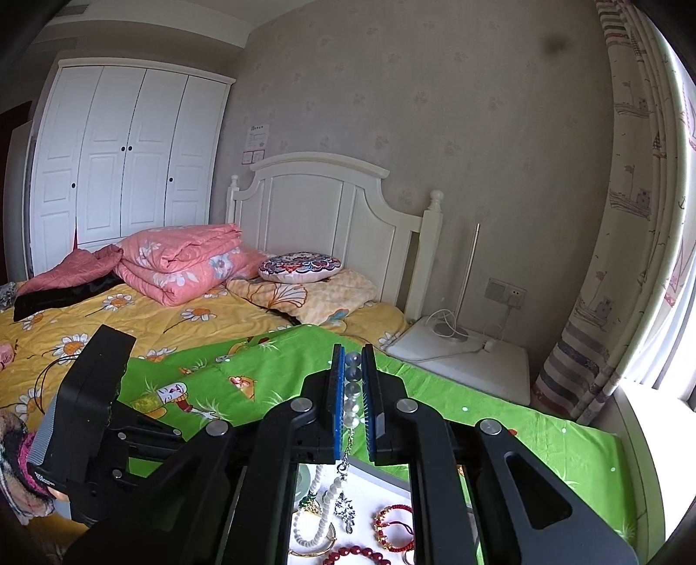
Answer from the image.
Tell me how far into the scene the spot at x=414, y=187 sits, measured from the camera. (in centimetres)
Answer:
113.2 cm
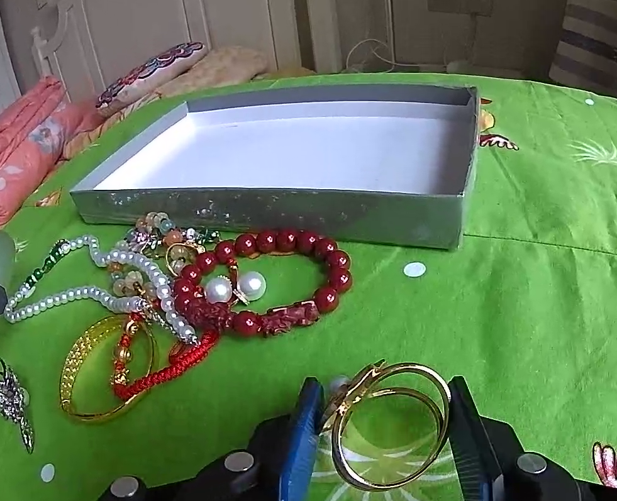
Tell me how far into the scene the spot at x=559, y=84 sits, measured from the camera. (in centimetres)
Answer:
63.1 cm
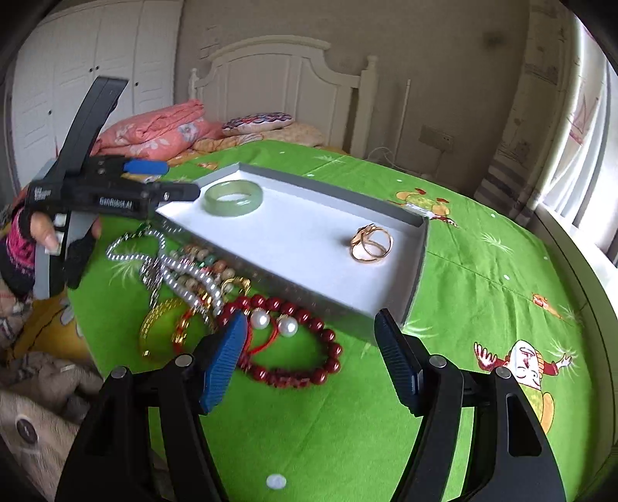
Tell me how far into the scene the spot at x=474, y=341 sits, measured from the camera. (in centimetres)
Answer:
16.1 cm
